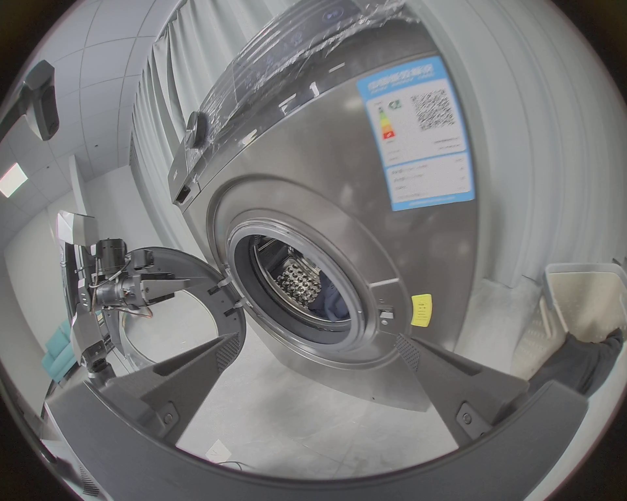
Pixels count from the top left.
<question>Out of the surface at (376, 360) and the surface at (432, 324), which is closer in? Answer in a sentence.</question>
<answer>Looking at the surface at (376, 360) and the surface at (432, 324), the camera sits closer to the surface at (432, 324).</answer>
<question>If you measured from the camera, would the surface at (353, 209) or the surface at (233, 242) be closer? Answer in a sentence.</question>
<answer>Depth-wise, of the surface at (353, 209) and the surface at (233, 242), the nearer is the surface at (353, 209).</answer>
<question>Is the surface at (210, 182) more than 60 cm from where the picture was taken? Return a boolean.</question>
<answer>False</answer>
<question>How far back from the lens is the surface at (332, 200) (centimetres)? Answer in a sentence.</question>
<answer>Looking through the camera, the surface at (332, 200) is about 16.2 cm away.</answer>
<question>How far is the surface at (176, 233) from where the picture was taken (centimetres)? Answer in a sentence.</question>
<answer>The distance between the lens and the surface at (176, 233) is 171.7 cm.</answer>
<question>What's the as-the-crow-flies distance from the surface at (353, 209) to the surface at (210, 182) (centimetres)? Answer in a sentence.</question>
<answer>A straight line from the surface at (353, 209) to the surface at (210, 182) would be 24.3 cm long.</answer>
<question>Straight-line distance, the surface at (376, 360) to the surface at (176, 233) (centimetres)? Answer in a sentence.</question>
<answer>The Euclidean distance from the surface at (376, 360) to the surface at (176, 233) measures 233.6 cm.</answer>
